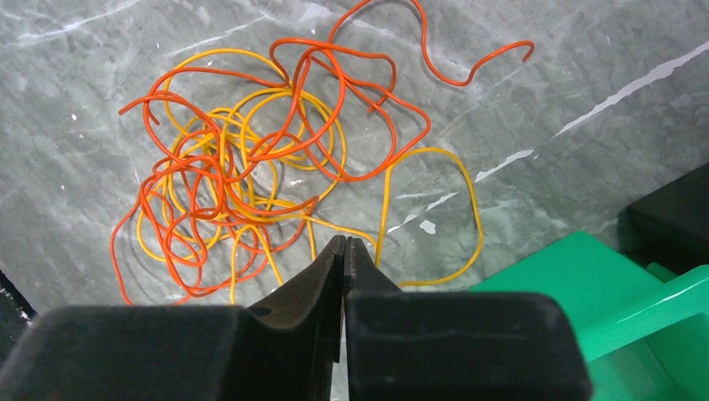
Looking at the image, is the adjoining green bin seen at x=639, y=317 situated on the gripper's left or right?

Right.

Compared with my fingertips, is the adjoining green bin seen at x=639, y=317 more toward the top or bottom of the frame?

The adjoining green bin seen at x=639, y=317 is nearer the bottom of the frame than the fingertips.

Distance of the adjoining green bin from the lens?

Depth: 108 millimetres.

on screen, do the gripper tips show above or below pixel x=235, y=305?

In the image, the gripper tips are above pixel x=235, y=305.

